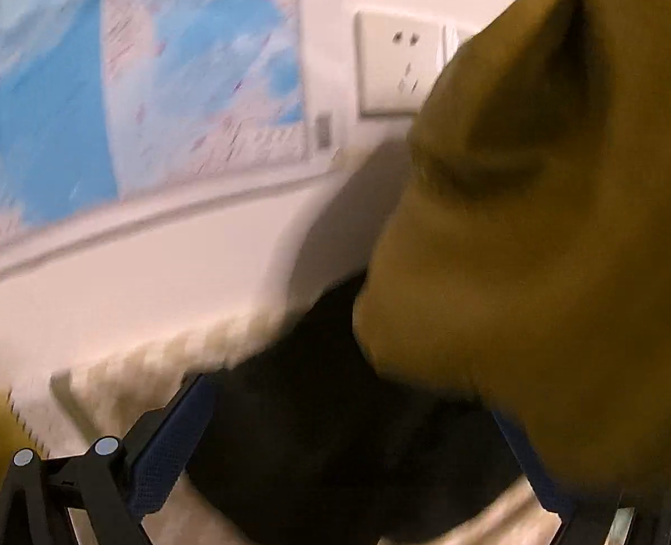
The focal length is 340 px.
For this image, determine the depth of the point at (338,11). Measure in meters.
0.20 meters
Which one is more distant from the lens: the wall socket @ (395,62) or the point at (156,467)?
the wall socket @ (395,62)
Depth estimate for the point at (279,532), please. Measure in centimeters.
14 centimeters
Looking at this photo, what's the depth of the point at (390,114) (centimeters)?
25 centimeters
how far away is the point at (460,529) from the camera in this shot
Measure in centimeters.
15 centimeters
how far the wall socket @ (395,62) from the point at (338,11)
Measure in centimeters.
6 centimeters
